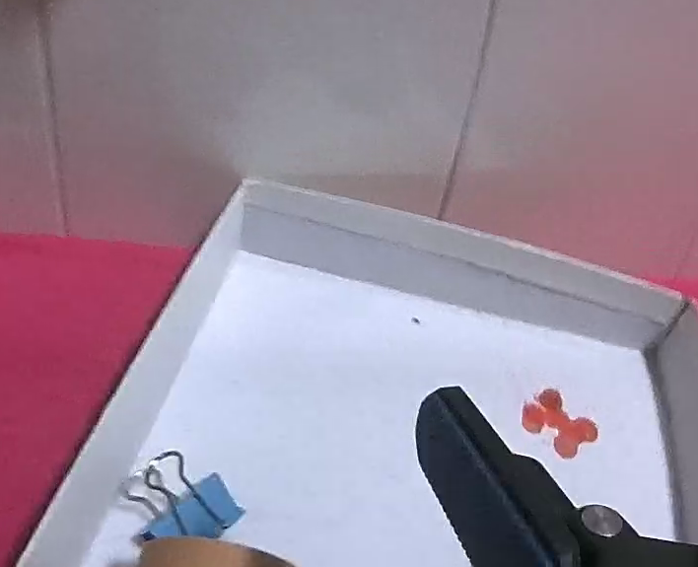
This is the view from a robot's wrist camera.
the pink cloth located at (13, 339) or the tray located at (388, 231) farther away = The tray
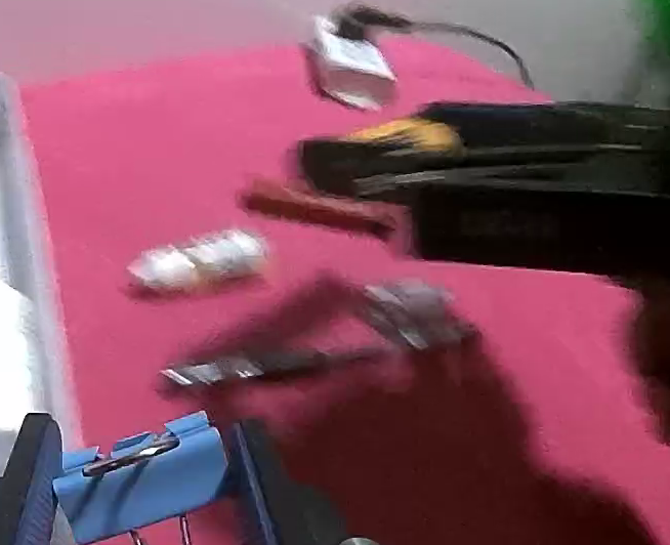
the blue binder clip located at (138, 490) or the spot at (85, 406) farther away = The spot at (85, 406)
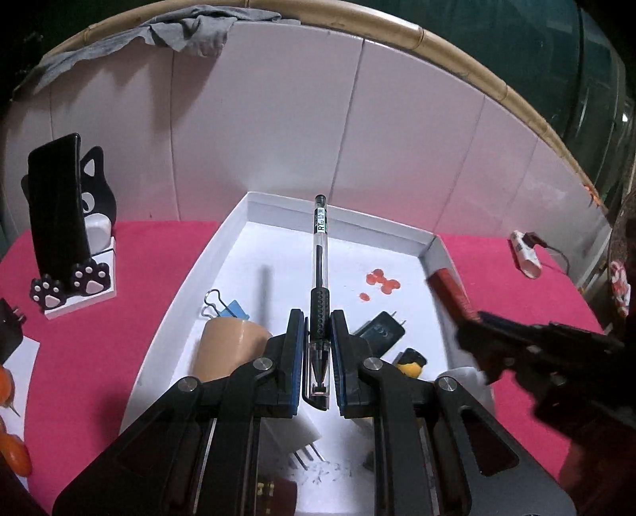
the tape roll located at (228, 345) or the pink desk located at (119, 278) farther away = The pink desk
